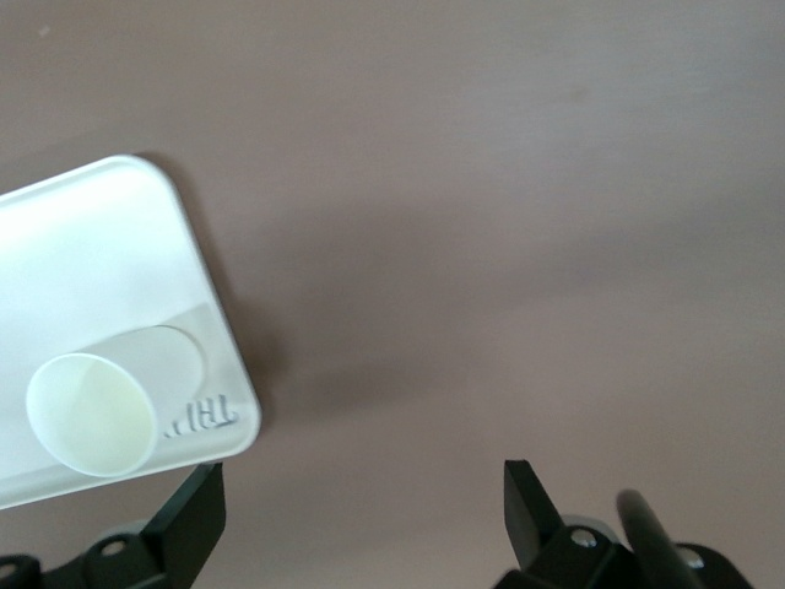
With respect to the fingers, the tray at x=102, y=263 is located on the left.
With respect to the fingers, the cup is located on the left.
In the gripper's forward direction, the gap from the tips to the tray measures 172 mm.
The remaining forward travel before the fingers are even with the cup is 129 mm.
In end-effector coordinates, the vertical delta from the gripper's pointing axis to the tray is 64 mm up.
